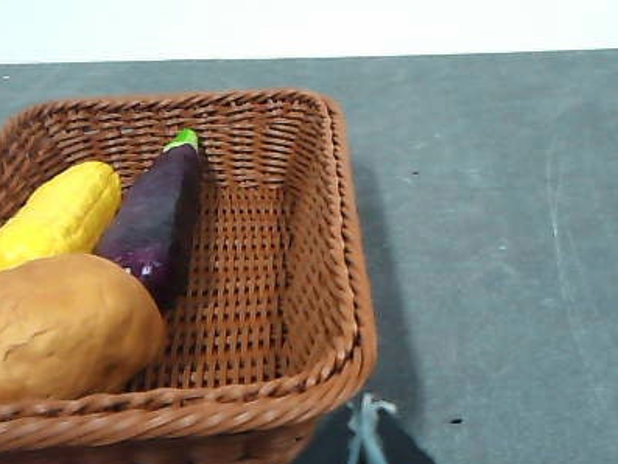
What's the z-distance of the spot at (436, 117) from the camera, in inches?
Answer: Roughly 22.7 inches.
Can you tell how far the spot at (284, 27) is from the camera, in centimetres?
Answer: Estimated at 71.2 centimetres.
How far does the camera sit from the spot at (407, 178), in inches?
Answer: The spot at (407, 178) sits about 19.0 inches away.
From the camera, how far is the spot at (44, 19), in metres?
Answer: Depth: 0.716 metres.
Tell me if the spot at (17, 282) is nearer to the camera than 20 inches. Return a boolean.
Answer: True
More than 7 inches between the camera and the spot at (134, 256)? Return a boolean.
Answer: True
